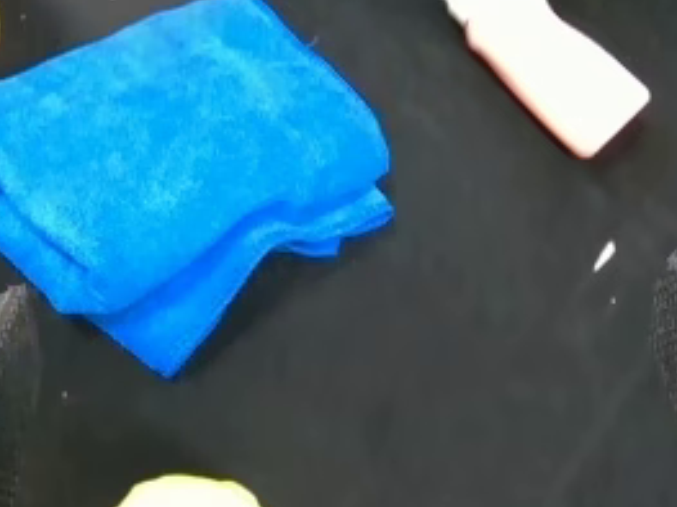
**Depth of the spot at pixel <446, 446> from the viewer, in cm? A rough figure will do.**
33 cm

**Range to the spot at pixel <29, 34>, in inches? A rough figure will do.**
14 in

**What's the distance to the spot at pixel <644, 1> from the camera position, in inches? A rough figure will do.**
20 in

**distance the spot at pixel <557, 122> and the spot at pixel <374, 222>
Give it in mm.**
120 mm

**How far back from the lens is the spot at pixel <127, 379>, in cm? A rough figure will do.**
30 cm

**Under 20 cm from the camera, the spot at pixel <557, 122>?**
no

